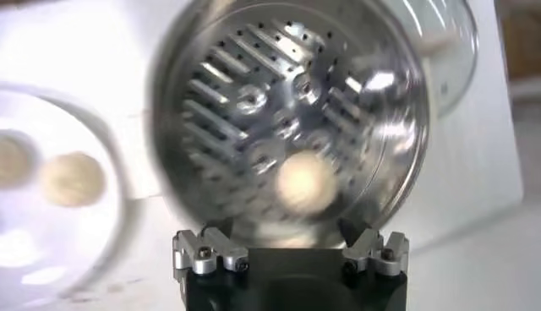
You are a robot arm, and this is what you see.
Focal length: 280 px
Depth estimate for the surface at (182,203), please. Tell me briefly.
Roughly 0.274 meters from the viewpoint.
Depth estimate for the surface at (218,206), please. Tell me briefly.
Roughly 0.346 meters from the viewpoint.
Depth estimate for the surface at (78,184), please. Tell me briefly.
Roughly 0.421 meters from the viewpoint.
Depth estimate for the surface at (400,13), please. Tell me briefly.
Roughly 0.546 meters from the viewpoint.
Depth estimate for the surface at (237,128), please. Tell me briefly.
Roughly 0.343 meters from the viewpoint.
Depth estimate for the surface at (162,171), please. Tell me briefly.
Roughly 0.259 meters from the viewpoint.
Check: the surface at (161,112) nearer than 0.7 meters to camera?
Yes.
Estimate the real-world distance between the surface at (162,171) and the surface at (400,13). Tell me briefly.
About 0.542 meters apart.
